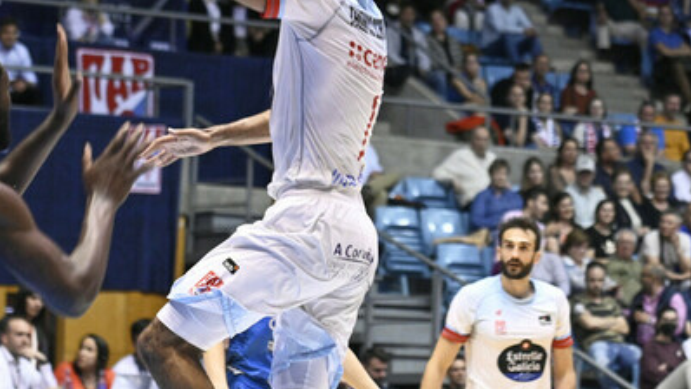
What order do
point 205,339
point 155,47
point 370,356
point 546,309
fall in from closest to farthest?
point 205,339 < point 546,309 < point 370,356 < point 155,47

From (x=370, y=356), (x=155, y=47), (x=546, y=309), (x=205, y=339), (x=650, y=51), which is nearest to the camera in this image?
(x=205, y=339)

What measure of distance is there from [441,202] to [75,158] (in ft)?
13.9

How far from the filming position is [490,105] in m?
20.9

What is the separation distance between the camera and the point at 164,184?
53.1 feet

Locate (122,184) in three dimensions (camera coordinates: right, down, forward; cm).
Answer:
(-58, -2, 486)

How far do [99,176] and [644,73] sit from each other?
19010mm

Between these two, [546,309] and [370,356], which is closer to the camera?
[546,309]

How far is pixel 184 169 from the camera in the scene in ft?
54.5

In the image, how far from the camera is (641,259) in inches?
714

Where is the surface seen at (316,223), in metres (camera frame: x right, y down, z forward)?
(-0.11, 0.10, 6.88)

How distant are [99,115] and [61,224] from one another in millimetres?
974

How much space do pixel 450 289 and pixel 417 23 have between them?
5.33 meters

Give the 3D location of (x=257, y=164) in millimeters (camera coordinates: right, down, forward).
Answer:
(-841, -291, 17987)

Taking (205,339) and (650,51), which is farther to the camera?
(650,51)

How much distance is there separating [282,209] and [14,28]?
1037 cm

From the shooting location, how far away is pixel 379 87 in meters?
7.18

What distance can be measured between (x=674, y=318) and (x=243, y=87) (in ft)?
15.4

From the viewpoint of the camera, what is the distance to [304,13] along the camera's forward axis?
22.0 ft

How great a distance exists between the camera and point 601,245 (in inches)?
710

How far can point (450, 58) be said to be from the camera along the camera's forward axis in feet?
68.9

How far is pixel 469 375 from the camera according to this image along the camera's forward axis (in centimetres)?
1118
